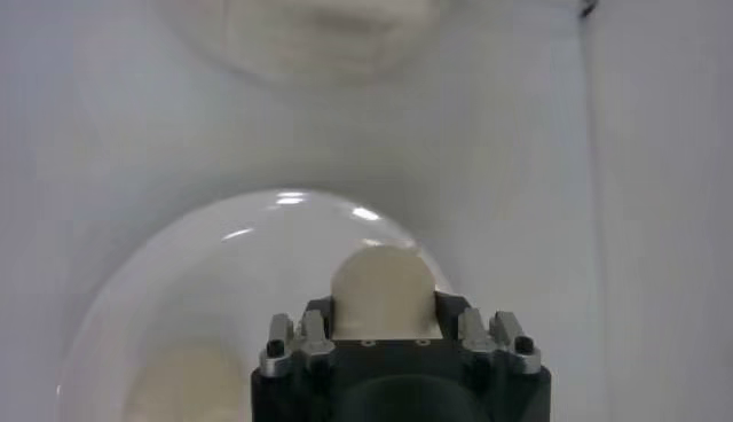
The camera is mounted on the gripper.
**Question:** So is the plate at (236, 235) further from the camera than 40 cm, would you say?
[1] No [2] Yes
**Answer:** [1]

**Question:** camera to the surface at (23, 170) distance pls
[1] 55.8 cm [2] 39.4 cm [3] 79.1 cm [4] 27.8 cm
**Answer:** [4]

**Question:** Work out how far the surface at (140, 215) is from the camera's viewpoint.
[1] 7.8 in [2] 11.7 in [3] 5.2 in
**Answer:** [2]

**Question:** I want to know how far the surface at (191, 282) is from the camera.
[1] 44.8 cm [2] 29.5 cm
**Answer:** [2]

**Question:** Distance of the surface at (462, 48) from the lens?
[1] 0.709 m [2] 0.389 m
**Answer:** [2]

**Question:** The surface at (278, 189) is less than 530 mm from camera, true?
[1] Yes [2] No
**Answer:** [1]

